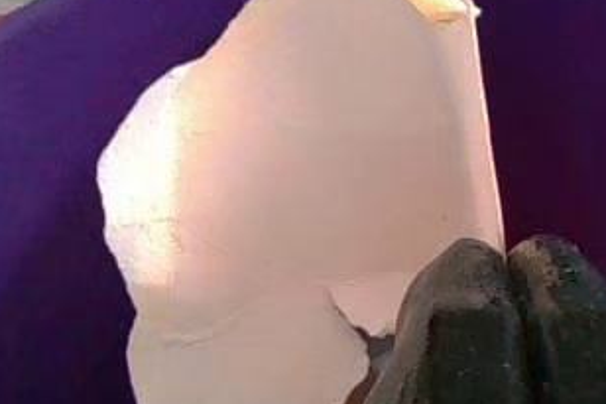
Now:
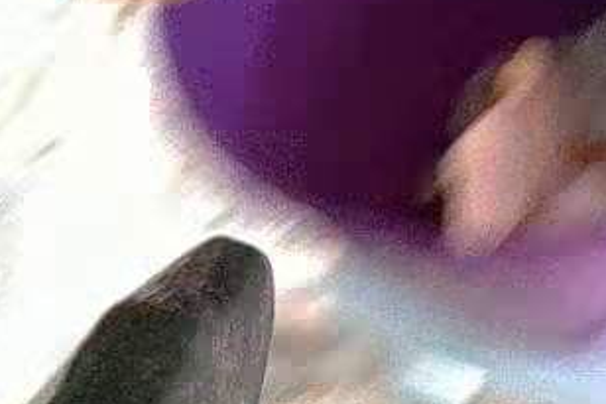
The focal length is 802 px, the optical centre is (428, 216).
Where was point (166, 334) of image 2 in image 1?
on the gripper
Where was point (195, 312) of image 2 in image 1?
on the gripper
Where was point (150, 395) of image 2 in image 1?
on the gripper
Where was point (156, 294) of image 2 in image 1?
on the gripper
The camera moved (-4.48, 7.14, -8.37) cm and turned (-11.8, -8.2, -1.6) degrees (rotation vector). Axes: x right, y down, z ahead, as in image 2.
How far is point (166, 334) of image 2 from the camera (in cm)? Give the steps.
Same point in image 1: it moves with the camera, so can't triangulate
Estimated depth: about 7.2 cm
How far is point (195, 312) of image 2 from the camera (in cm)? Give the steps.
Same point in image 1: it moves with the camera, so can't triangulate
Estimated depth: about 7.6 cm
